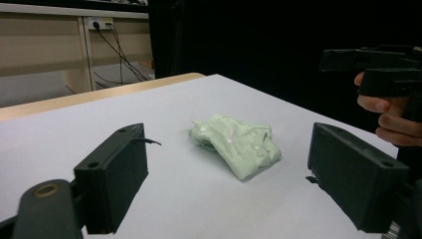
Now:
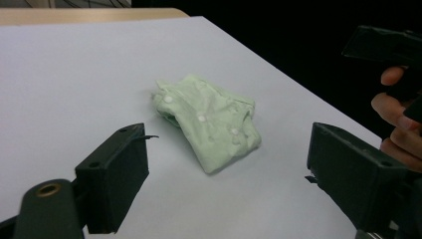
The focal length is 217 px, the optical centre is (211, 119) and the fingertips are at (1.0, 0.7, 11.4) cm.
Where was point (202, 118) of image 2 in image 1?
[230, 140]
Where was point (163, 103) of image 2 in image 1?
[199, 132]
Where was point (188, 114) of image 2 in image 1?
[219, 138]
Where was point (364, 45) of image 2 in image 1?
[331, 62]
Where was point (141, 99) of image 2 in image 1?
[182, 135]
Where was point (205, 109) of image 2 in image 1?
[231, 134]
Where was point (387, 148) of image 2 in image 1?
[380, 133]
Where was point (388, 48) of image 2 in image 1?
[348, 60]
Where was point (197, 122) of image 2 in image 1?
[227, 143]
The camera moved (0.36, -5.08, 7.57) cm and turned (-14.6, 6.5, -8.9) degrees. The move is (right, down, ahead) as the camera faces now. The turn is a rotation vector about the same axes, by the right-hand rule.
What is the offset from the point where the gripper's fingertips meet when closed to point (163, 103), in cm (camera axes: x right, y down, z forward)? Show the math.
In image 1: (199, 132)
Lens distortion: small
Corrected for the turn = (199, 132) rotated by (14.6, -6.5, 8.9) degrees = (176, 72)
Parallax in y = 72 − 103 = -31 px
Pixels from centre = 72 − 119 = -47 px
Depth = (focal length × move down − pixels from centre × move ahead) / parallax = (217 × (-5.08) − (-47) × 7.57) / (-31) = (-1102.36 − (-355.79)) / (-31) = -746.57 / (-31) = 24.1 cm
Right of the camera = (x − centre x) × depth / focal length = (163 − 211) × 24.1 / 217 = -5.3 cm
Down from the camera = (y − centre y) × depth / focal length = (103 − 119) × 24.1 / 217 = -1.8 cm
From the fingertips = (right, down, depth) − fingertips = (-5.3, -1.8, 24.1) − (1.0, 0.7, 11.4) = (-6.3, -2.5, 12.7) cm
If I closed now, would that point be between the fingertips? no
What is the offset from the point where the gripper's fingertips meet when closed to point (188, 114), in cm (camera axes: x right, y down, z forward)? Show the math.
In image 1: (219, 138)
Lens distortion: small
Corrected for the turn = (219, 138) rotated by (14.6, -6.5, 8.9) degrees = (196, 82)
Parallax in y = 82 − 114 = -32 px
Pixels from centre = 82 − 119 = -37 px
Depth = (focal length × move down − pixels from centre × move ahead) / parallax = (217 × (-5.08) − (-37) × 7.57) / (-32) = (-1102.36 − (-280.09)) / (-32) = -822.27 / (-32) = 25.7 cm
Right of the camera = (x − centre x) × depth / focal length = (188 − 211) × 25.7 / 217 = -2.7 cm
Down from the camera = (y − centre y) × depth / focal length = (114 − 119) × 25.7 / 217 = -0.6 cm
From the fingertips = (right, down, depth) − fingertips = (-2.7, -0.6, 25.7) − (1.0, 0.7, 11.4) = (-3.7, -1.3, 14.3) cm
If I closed now, would that point be between the fingertips? no
